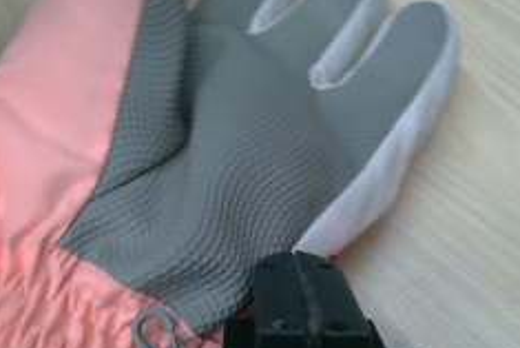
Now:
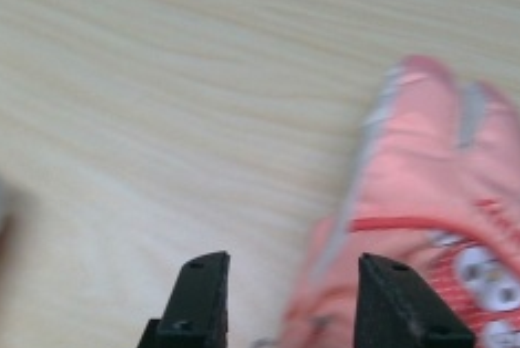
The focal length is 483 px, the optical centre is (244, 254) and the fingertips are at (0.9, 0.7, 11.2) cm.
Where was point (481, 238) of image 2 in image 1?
out of view
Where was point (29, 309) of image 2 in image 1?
[449, 208]
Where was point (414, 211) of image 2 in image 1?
out of view
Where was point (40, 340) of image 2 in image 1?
[463, 253]
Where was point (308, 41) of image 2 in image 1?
out of view
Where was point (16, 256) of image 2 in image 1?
[439, 137]
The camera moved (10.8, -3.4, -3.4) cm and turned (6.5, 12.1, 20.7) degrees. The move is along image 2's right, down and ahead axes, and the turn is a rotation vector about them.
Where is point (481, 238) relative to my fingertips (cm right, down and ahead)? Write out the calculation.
Match in image 1: out of view, so can't triangulate
Depth by eye ≈ 14.3 cm
Right of the camera = (x − centre x) × depth / focal length = (481 − 244) × 14.3 / 483 = 7.0 cm
Down from the camera = (y − centre y) × depth / focal length = (238 − 254) × 14.3 / 483 = -0.5 cm
From the fingertips = (right, down, depth) − fingertips = (7.0, -0.5, 14.3) − (0.9, 0.7, 11.2) = (6.1, -1.2, 3.1) cm
If I closed now, would that point be between the fingertips? no
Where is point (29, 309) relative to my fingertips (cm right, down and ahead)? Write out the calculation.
Match in image 1: (449, 208)
Lens distortion: small
Without the rotation = (449, 208) rotated by (-6.5, -12.1, -20.7) degrees = (320, 216)
Shift in x = 320 − 29 = 291 px
Pixels from centre = 320 − 244 = 76 px
Depth = (focal length × move right − pixels from centre × move ahead) / shift = (483 × 10.8 − 76 × (-3.4)) / 291 = (5216.4 − (-258.4)) / 291 = 5474.8 / 291 = 18.8 cm
Right of the camera = (x − centre x) × depth / focal length = (29 − 244) × 18.8 / 483 = -8.4 cm
Down from the camera = (y − centre y) × depth / focal length = (309 − 254) × 18.8 / 483 = 2.1 cm
From the fingertips = (right, down, depth) − fingertips = (-8.4, 2.1, 18.8) − (0.9, 0.7, 11.2) = (-9.3, 1.4, 7.6) cm
If I closed now, would that point be between the fingertips? no
